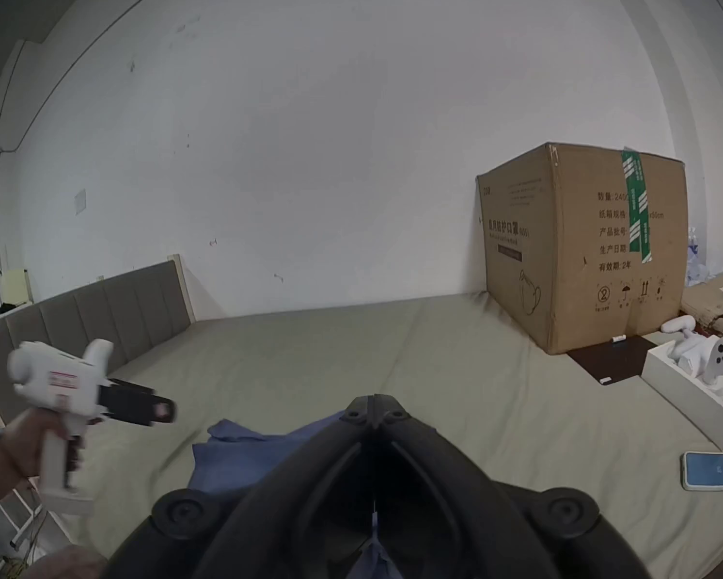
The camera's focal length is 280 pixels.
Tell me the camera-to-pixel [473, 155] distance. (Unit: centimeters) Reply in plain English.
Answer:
Pixel [473, 155] lies at roughly 101.2 centimetres from the camera.
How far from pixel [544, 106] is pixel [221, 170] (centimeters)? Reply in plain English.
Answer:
The actual distance between pixel [221, 170] and pixel [544, 106] is close to 156.8 centimetres.
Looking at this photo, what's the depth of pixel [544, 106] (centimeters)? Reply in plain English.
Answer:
In this image, the depth of pixel [544, 106] is roughly 88.8 centimetres.
